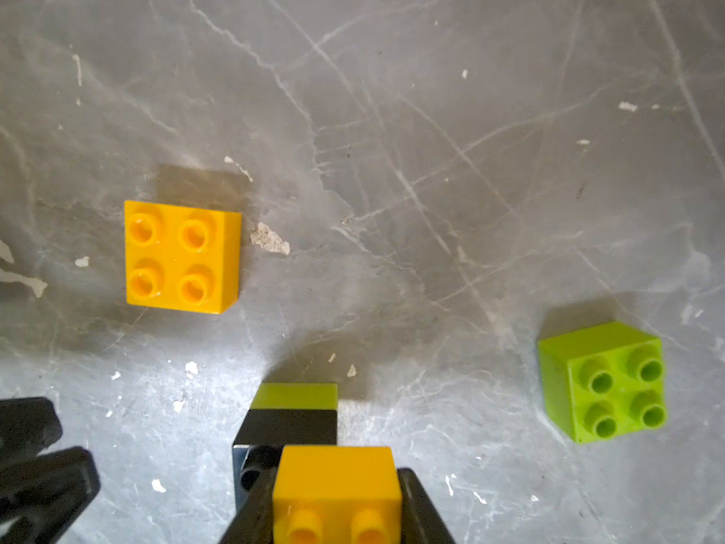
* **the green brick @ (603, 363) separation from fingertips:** 99 mm
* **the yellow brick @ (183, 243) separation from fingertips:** 81 mm
